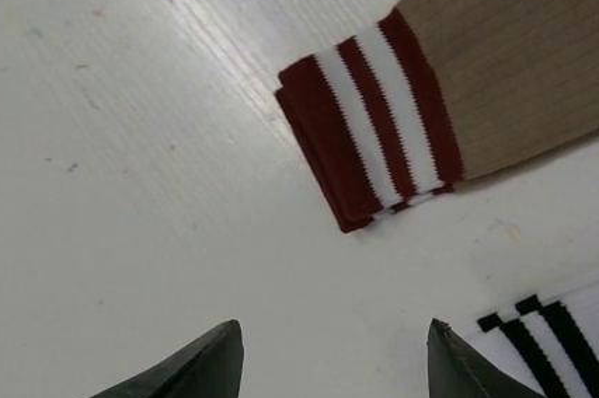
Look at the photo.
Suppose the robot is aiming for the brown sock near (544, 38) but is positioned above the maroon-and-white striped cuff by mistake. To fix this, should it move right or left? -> right
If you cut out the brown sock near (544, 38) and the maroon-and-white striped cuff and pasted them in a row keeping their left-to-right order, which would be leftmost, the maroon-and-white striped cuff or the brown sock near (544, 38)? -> the maroon-and-white striped cuff
